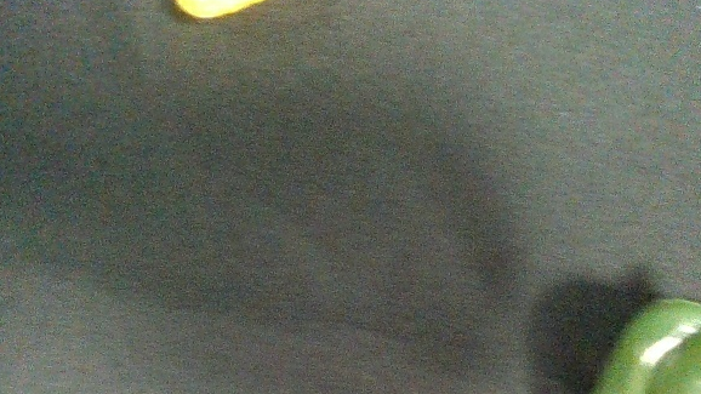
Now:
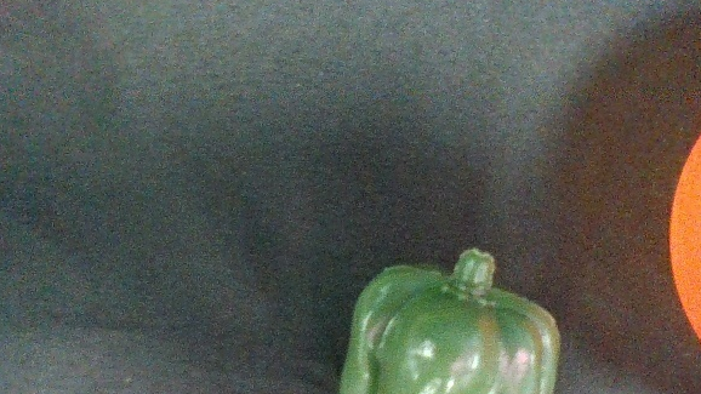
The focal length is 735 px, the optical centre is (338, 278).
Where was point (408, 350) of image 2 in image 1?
[692, 380]
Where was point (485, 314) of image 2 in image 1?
out of view
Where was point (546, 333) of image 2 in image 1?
out of view
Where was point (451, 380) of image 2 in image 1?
out of view
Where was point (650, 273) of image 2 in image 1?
out of view
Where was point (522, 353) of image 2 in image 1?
out of view
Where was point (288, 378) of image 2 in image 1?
[523, 391]
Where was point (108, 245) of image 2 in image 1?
[368, 251]
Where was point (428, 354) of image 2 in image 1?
out of view
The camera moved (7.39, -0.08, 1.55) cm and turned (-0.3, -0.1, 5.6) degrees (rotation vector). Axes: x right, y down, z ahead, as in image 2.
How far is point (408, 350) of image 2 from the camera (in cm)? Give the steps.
In image 1: (692, 380)
Lens distortion: small
With the camera's turn undone = (692, 380) rotated by (0.3, 0.1, -5.6) degrees = (701, 341)
Parallax in x = 701 − 408 = 293 px
Pixels from centre = 701 − 338 = 363 px
Depth = (focal length × move right − pixels from centre × move ahead) / parallax = (735 × 7.39 − 363 × 1.55) / 293 = (5431.65 − 562.65) / 293 = 4869 / 293 = 16.6 cm
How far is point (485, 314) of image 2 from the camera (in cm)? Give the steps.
In image 1: out of view, so can't triangulate
Depth ≈ 16.9 cm
